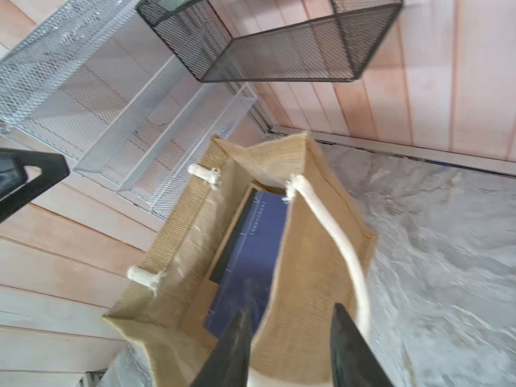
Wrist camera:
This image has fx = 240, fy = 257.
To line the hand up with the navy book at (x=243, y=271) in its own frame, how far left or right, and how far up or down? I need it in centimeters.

left by 7 centimeters, down by 15 centimeters

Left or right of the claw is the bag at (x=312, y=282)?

right

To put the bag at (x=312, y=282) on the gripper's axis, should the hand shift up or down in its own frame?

down

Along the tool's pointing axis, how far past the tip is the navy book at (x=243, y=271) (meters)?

0.16 meters

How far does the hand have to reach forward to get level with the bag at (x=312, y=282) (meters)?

0.11 meters

